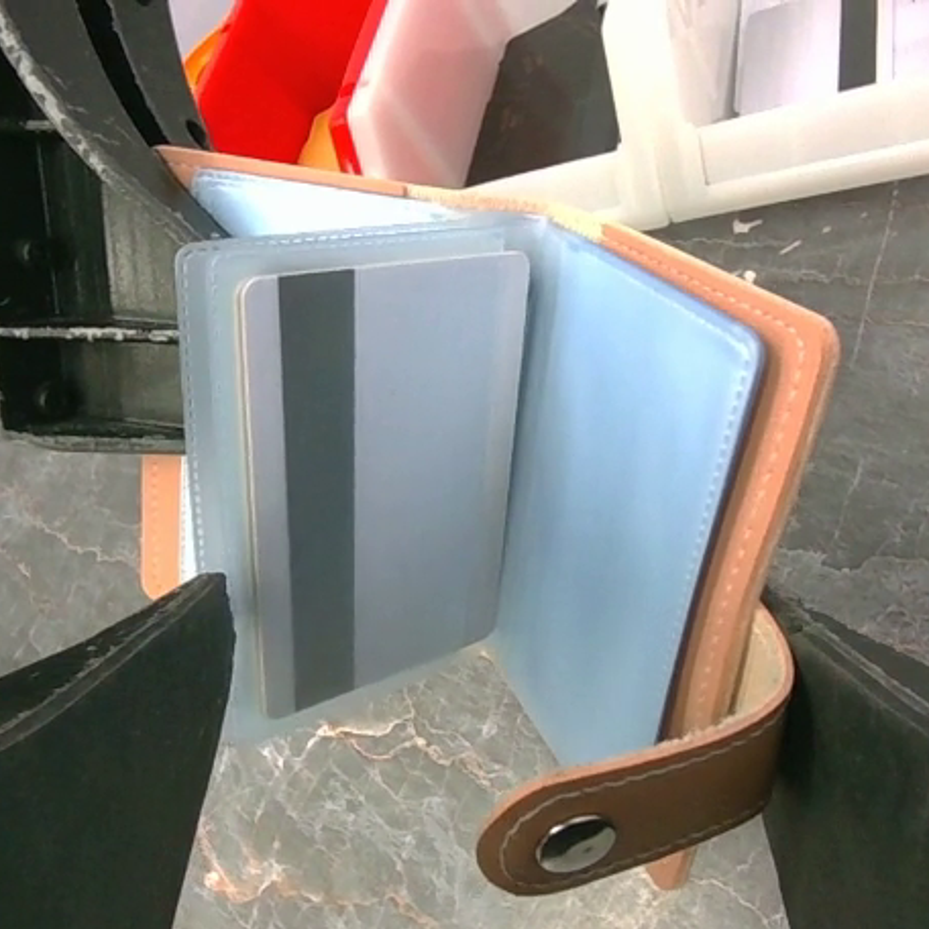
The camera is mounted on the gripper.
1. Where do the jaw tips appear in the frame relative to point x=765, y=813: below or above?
above
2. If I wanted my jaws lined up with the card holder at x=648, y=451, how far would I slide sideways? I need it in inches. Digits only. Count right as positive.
+1.0
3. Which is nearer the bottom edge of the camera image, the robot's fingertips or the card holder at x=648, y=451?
the robot's fingertips
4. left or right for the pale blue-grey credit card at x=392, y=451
left
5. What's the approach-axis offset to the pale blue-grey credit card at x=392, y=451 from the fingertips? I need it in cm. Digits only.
1.6
